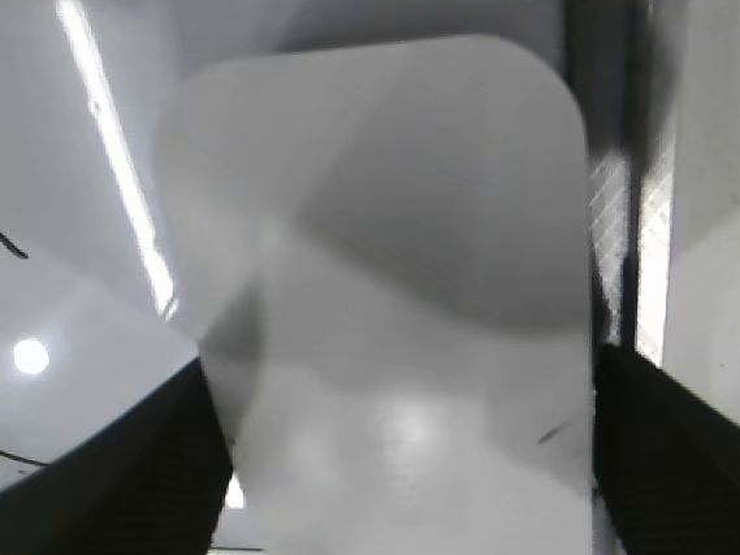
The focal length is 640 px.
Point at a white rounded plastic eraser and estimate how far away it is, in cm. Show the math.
Pixel: (392, 294)
Edges: (195, 316), (589, 312)
Apparent span = sqrt((589 - 195)^2 + (316 - 312)^2) = 394 px
True span ≈ 6.0 cm
Depth = focal length * true span / apparent span = 640 * 6.0 / 394 = 9.7 cm
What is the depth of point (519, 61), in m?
0.081
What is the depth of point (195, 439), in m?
0.099
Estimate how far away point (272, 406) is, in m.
0.105
